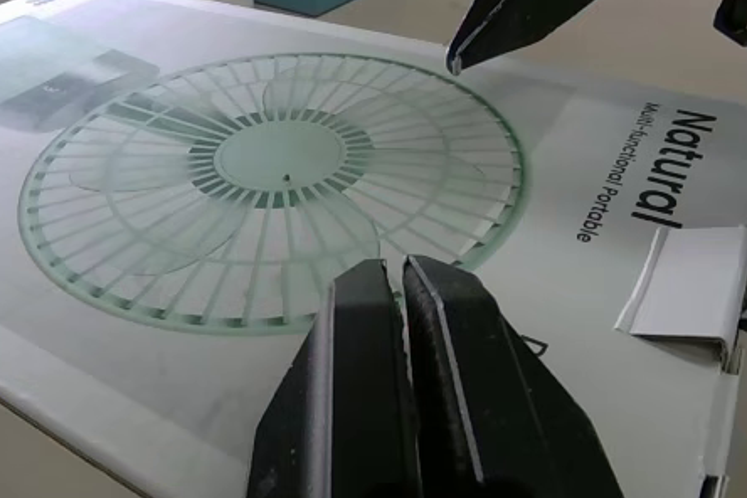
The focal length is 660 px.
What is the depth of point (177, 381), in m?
0.10
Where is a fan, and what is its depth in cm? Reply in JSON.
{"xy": [202, 206], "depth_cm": 13.3}
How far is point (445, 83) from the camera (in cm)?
17.5
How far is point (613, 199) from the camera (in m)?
0.13
